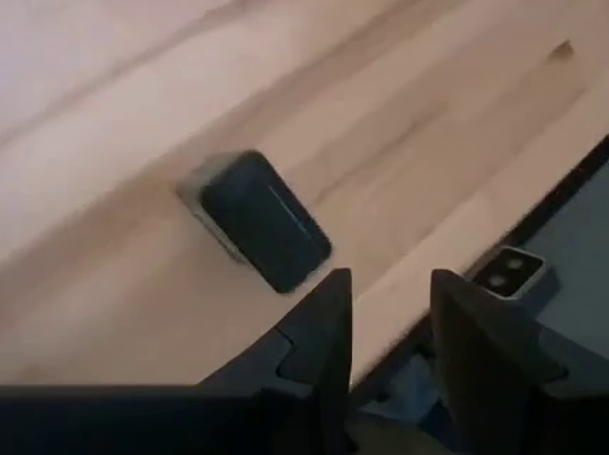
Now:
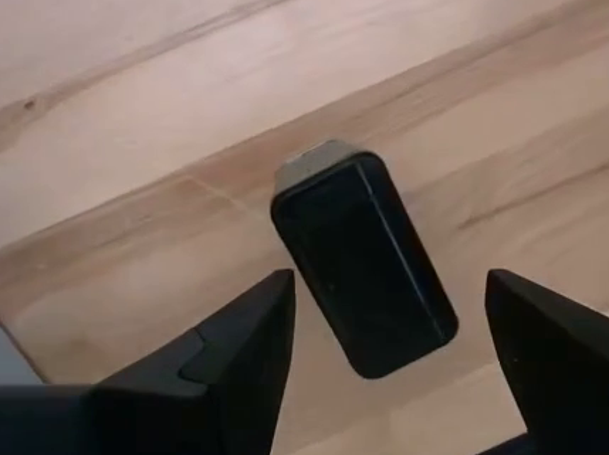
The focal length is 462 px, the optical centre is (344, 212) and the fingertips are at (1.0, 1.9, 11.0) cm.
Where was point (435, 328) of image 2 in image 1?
[320, 253]
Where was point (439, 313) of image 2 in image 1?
[321, 244]
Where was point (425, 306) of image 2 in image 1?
[313, 243]
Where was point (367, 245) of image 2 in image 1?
[268, 209]
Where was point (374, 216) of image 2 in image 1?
[267, 191]
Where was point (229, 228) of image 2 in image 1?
[147, 239]
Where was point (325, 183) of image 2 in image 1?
[231, 175]
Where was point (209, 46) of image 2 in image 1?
[99, 99]
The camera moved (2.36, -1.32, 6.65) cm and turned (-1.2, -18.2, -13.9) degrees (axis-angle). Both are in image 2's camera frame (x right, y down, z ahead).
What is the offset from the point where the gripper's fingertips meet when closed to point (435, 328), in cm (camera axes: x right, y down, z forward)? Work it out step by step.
Same point in image 1: (320, 253)
Lens distortion: small
Corrected for the turn = (320, 253) rotated by (1.2, 18.2, 13.9) degrees = (460, 255)
Disparity in y = 255 - 328 = -73 px
Pixels from centre = 255 - 212 = 43 px
Depth = (focal length * move down - pixels from centre * move ahead) / disparity = (462 * (-1.32) - 43 * 6.65) / (-73) = (-609.84 - 285.95) / (-73) = -895.79 / (-73) = 12.3 cm
Right of the camera = (x - centre x) * depth / focal length = (435 - 344) * 12.3 / 462 = 2.4 cm
Down from the camera = (y - centre y) * depth / focal length = (328 - 212) * 12.3 / 462 = 3.1 cm
Offset = (right, down, depth) - fingertips = (2.4, 3.1, 12.3) - (1.0, 1.9, 11.0) = (1.4, 1.2, 1.3) cm
Would closing now pinch that exact spot? maybe
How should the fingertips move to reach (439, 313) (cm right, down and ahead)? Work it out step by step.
Same point in image 1: (321, 244)
Lens distortion: small
Corrected for the turn = (321, 244) rotated by (1.2, 18.2, 13.9) degrees = (463, 247)
Disparity in y = 247 - 313 = -66 px
Pixels from centre = 247 - 212 = 35 px
Depth = (focal length * move down - pixels from centre * move ahead) / disparity = (462 * (-1.32) - 35 * 6.65) / (-66) = (-609.84 - 232.75) / (-66) = -842.59 / (-66) = 12.8 cm
Right of the camera = (x - centre x) * depth / focal length = (439 - 344) * 12.8 / 462 = 2.6 cm
Down from the camera = (y - centre y) * depth / focal length = (313 - 212) * 12.8 / 462 = 2.8 cm
Offset = (right, down, depth) - fingertips = (2.6, 2.8, 12.8) - (1.0, 1.9, 11.0) = (1.6, 0.9, 1.8) cm
Would closing now pinch that exact spot? maybe
